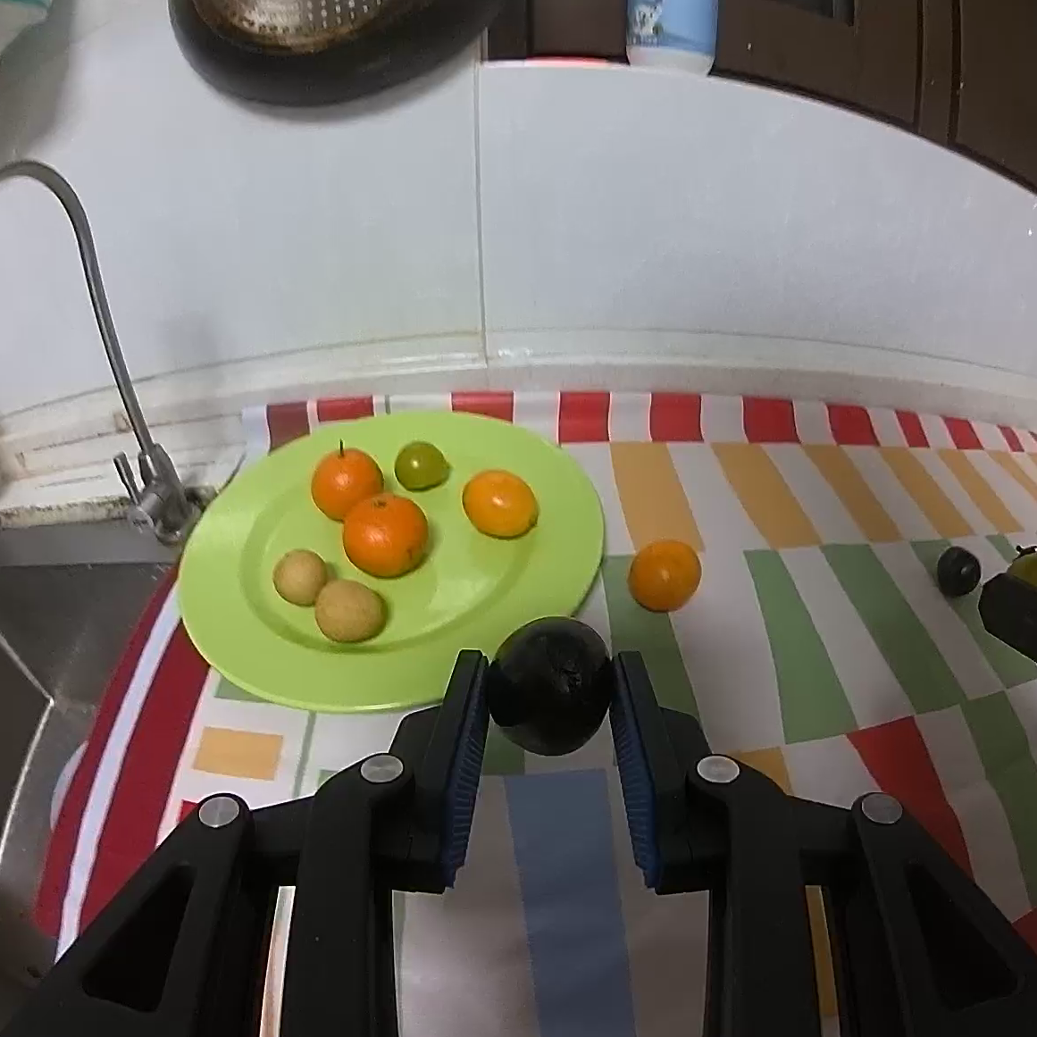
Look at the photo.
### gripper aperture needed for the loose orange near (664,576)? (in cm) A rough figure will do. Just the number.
3

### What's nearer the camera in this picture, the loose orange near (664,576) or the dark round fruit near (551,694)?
dark round fruit

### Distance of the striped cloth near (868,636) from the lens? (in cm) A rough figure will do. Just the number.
23

